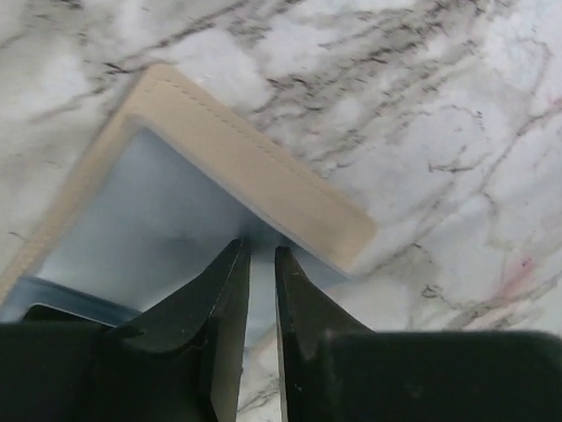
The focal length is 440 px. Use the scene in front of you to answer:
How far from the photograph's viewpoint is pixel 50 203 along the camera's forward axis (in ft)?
0.417

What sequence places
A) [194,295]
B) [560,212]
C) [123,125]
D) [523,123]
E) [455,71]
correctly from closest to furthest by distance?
[194,295], [123,125], [455,71], [523,123], [560,212]

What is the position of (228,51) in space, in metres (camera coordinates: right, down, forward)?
(-0.015, -0.047, 0.128)

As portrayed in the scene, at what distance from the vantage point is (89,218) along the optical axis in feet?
0.439

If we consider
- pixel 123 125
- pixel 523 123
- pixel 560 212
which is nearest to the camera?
pixel 123 125

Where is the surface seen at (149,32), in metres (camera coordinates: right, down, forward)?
(-0.036, -0.049, 0.117)

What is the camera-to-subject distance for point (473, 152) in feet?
0.623

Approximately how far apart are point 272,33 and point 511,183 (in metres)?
0.146

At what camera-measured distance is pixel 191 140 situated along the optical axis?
0.135 m

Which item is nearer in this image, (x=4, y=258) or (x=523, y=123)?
(x=4, y=258)

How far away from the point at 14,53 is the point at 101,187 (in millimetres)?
42

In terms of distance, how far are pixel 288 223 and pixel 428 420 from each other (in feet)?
0.446

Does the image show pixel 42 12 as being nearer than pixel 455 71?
Yes

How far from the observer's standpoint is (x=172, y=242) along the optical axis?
0.491 feet

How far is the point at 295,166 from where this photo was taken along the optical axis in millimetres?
156

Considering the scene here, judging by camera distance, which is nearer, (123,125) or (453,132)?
(123,125)

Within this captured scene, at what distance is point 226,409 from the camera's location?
0.094 m

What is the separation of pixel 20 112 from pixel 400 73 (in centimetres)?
12.3

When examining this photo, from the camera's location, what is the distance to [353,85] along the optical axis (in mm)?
150

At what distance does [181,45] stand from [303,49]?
3.9 cm

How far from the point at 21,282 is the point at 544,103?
0.221m

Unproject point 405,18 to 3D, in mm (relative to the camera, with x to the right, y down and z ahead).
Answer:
(42, -66, 147)

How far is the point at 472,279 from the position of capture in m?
0.235
